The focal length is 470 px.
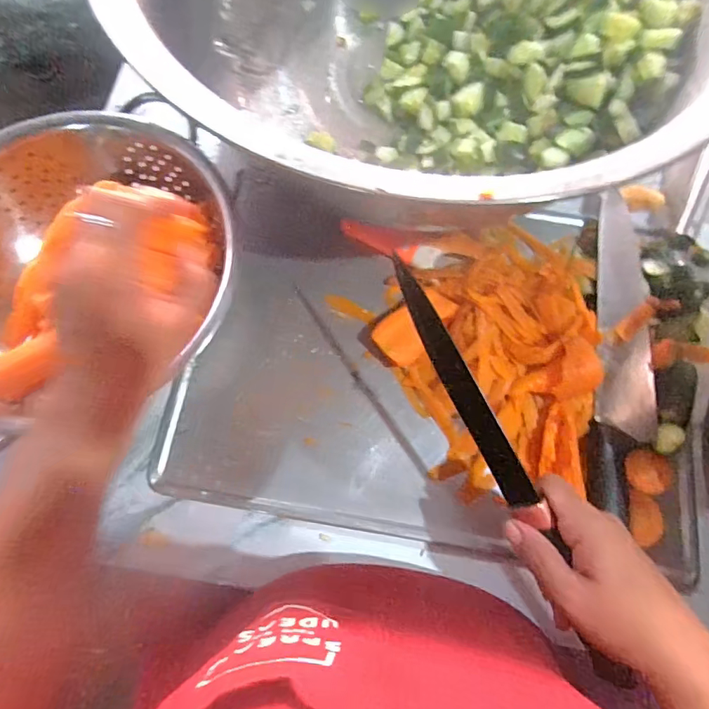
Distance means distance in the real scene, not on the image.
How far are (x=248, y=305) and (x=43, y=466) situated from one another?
0.755 feet

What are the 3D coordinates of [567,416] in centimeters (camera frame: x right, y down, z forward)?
(17.7, 5.2, 39.0)

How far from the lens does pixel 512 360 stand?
0.40 m

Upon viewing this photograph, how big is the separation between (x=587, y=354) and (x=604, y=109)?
227 millimetres

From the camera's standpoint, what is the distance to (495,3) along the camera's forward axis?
0.48 meters

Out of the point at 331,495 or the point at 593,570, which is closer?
the point at 593,570

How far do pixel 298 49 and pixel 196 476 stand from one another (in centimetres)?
47.6

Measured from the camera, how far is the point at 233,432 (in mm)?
412

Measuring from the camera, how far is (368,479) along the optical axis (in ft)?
1.32

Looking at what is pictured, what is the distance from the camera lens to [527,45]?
433 millimetres

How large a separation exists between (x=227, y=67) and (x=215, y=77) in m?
0.02

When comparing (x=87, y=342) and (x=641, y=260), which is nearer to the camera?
(x=87, y=342)

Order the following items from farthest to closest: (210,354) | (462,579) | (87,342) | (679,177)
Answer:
(679,177) → (210,354) → (462,579) → (87,342)

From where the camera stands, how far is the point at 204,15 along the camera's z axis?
471 mm

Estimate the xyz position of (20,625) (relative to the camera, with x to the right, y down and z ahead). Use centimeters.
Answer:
(-16.3, 13.2, 22.8)

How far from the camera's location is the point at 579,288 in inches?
17.20

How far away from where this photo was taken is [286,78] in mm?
520

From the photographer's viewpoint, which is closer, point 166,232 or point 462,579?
point 166,232

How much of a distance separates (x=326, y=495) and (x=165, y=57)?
0.35 m

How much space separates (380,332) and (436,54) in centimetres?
32.1

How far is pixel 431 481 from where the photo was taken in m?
0.40

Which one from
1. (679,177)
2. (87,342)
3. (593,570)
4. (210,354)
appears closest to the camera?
(87,342)

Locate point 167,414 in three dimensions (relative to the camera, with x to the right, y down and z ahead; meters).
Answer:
(-0.166, 0.053, 0.417)
